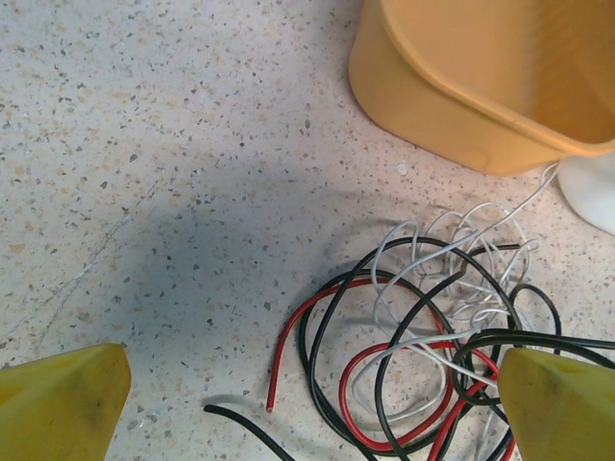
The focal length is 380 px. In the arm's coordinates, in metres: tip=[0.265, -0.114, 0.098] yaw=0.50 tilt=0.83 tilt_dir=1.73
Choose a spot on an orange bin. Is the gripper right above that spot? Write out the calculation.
Orange bin: at (501, 85)
Where the gripper would land: (248, 356)
Gap right in the image ≈ 0.173 m
Gap up in the image ≈ 0.187 m
Image right, in the arm's axes = (cos(yaw), sin(yaw)) = (cos(0.50), sin(0.50)) = (0.878, 0.479)
Image up, in the arm's axes = (-sin(yaw), cos(yaw)) = (-0.479, 0.878)
Move = gap right * image right + gap up * image up = 0.173 * (0.878, 0.479) + 0.187 * (-0.479, 0.878) = (0.062, 0.247) m
Target = tip + move = (0.265, -0.114) + (0.062, 0.247) = (0.327, 0.133) m
Distance to move = sqrt(0.062^2 + 0.247^2) = 0.255 m
Lined up (within 0.02 m)? 0.255 >= 0.02, so no
